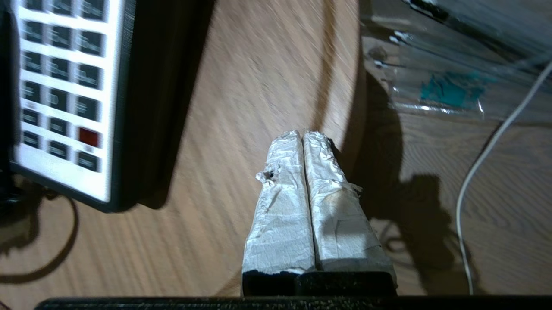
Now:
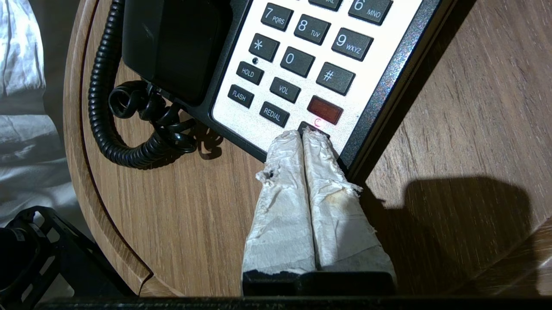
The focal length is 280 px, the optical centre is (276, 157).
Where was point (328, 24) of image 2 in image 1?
[69, 62]
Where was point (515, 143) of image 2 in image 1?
[263, 123]
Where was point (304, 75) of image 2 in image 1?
[68, 111]
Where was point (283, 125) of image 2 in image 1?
[67, 159]
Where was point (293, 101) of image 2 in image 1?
[68, 135]
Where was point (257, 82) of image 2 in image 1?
[39, 125]
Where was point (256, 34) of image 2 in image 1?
[25, 82]
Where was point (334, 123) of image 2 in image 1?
[97, 146]
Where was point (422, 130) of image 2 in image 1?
[202, 128]
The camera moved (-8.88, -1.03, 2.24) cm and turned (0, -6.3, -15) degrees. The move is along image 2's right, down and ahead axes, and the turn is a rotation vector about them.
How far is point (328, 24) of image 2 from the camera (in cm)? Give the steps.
In image 1: (69, 62)
Lens distortion: small
Corrected for the turn = (69, 62) rotated by (0, 6.3, 15) degrees = (142, 25)
Parallax in x = 142 - 328 = -186 px
Pixels from centre = 142 - 276 = -134 px
Depth = (focal length · move right - pixels from centre · move ahead) / parallax = (280 · (-8.88) - (-134) · 2.24) / (-186) = (-2486.4 - (-300.16)) / (-186) = -2186.24 / (-186) = 11.8 cm
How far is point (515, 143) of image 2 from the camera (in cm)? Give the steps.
In image 1: (263, 123)
Lens distortion: small
Corrected for the turn = (263, 123) rotated by (0, 6.3, 15) degrees = (303, 125)
Parallax in x = 303 - 515 = -212 px
Pixels from centre = 303 - 276 = 27 px
Depth = (focal length · move right - pixels from centre · move ahead) / parallax = (280 · (-8.88) - 27 · 2.24) / (-212) = (-2486.4 - 60.48) / (-212) = -2546.88 / (-212) = 12.0 cm
